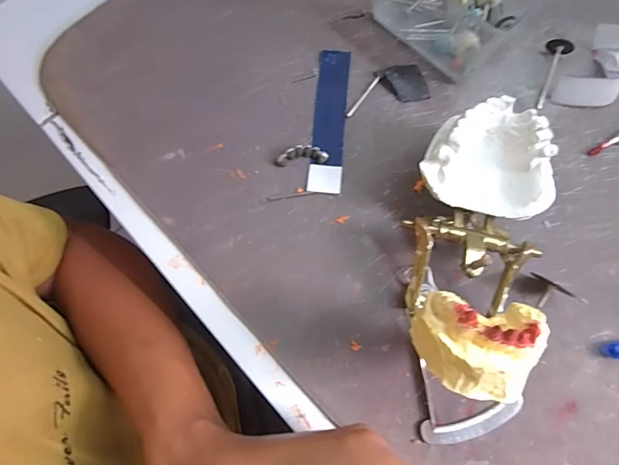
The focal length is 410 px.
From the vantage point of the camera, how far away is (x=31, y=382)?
220 millimetres

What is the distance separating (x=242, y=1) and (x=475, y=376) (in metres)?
0.287

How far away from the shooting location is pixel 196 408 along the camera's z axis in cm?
21.8

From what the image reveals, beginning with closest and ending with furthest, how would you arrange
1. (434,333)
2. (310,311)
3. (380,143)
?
(434,333), (310,311), (380,143)

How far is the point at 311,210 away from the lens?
263 millimetres

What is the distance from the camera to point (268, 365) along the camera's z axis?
0.804ft

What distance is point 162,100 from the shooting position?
28.3 cm

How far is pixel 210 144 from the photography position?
273mm

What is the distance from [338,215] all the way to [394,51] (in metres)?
0.125

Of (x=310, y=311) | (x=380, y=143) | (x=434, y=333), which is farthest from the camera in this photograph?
(x=380, y=143)

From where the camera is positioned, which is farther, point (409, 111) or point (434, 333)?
point (409, 111)

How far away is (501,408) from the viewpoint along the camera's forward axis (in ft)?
0.774

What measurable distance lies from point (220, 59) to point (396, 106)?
0.417 ft

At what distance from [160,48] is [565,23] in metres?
0.286

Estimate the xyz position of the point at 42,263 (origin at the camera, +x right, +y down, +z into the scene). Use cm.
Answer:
(-18.9, 2.2, 29.3)

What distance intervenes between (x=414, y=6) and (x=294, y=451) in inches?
11.27

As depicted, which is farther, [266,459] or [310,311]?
[310,311]

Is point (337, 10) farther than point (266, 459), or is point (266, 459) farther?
point (337, 10)

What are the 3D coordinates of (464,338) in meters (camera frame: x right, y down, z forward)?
(0.066, 0.045, 0.176)

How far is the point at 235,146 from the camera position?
272mm

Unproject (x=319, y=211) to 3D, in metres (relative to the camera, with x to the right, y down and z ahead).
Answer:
(0.007, -0.013, 0.263)

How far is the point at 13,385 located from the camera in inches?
8.35

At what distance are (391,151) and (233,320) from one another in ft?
0.486
